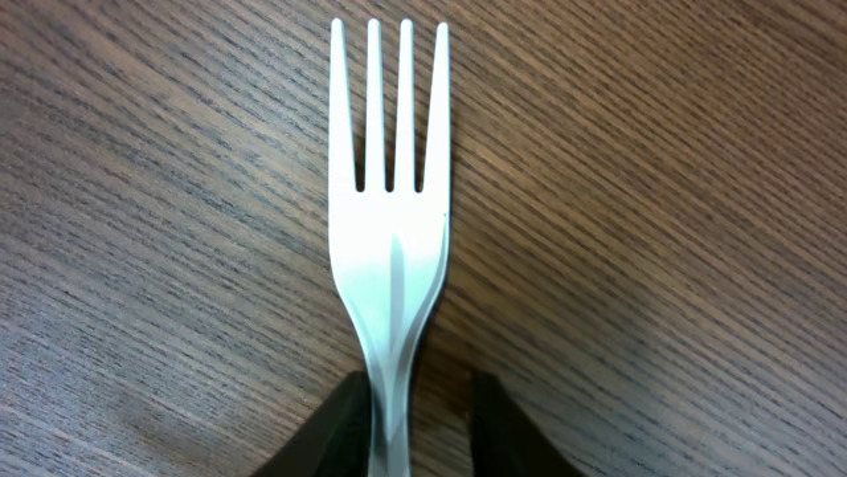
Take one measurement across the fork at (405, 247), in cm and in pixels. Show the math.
Real size ≈ 2.7 cm
Edge pixels: (330, 247), (447, 247)
Apparent size = 447 - 330 = 117 px
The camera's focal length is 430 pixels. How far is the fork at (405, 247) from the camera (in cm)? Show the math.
Depth = focal length · real size / apparent size = 430 · 2.7 / 117 = 9.9 cm
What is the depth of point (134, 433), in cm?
9.7
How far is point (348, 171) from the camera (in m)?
0.097
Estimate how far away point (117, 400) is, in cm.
9.7
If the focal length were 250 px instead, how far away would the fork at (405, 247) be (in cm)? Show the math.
Depth = focal length · real size / apparent size = 250 · 2.7 / 117 = 5.8 cm
